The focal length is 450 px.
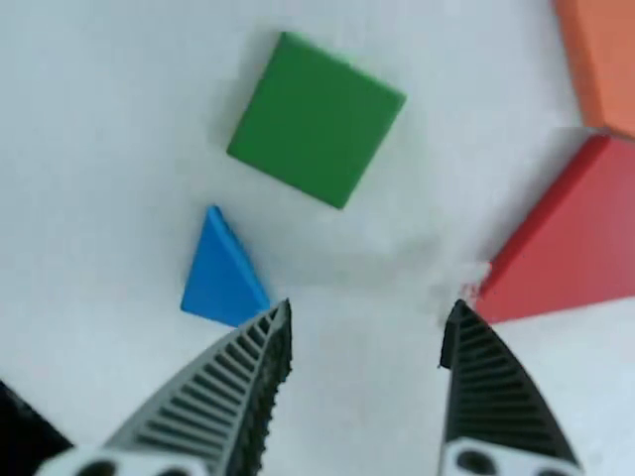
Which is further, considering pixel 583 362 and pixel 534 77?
pixel 583 362

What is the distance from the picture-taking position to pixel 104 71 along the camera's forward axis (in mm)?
123

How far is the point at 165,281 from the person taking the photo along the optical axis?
0.464 ft

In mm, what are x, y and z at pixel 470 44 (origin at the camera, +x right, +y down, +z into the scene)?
(40, -51, 118)

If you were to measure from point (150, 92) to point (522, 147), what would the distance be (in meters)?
0.10

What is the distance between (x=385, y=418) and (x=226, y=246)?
0.08 meters

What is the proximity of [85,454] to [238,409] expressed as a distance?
0.03m

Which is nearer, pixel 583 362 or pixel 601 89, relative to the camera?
pixel 601 89

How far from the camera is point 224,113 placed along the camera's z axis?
0.12 m

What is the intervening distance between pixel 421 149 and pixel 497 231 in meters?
0.03

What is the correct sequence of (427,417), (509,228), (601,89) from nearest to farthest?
(601,89) → (509,228) → (427,417)

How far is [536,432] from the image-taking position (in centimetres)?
8.2

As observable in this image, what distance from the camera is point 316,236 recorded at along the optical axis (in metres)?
0.14

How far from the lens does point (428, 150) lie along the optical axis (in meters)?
0.13

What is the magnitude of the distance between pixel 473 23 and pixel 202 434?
0.378 ft

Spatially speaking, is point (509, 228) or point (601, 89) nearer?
point (601, 89)

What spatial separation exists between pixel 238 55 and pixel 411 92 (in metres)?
0.05

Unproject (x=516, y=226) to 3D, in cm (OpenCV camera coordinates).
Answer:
(5.8, -0.4, 13.2)

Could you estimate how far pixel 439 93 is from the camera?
122 mm

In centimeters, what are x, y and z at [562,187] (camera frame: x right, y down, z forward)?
(6.7, -1.4, 12.3)

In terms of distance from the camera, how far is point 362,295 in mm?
140

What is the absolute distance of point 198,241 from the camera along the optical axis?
0.13m

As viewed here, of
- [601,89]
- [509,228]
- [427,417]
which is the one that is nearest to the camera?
[601,89]
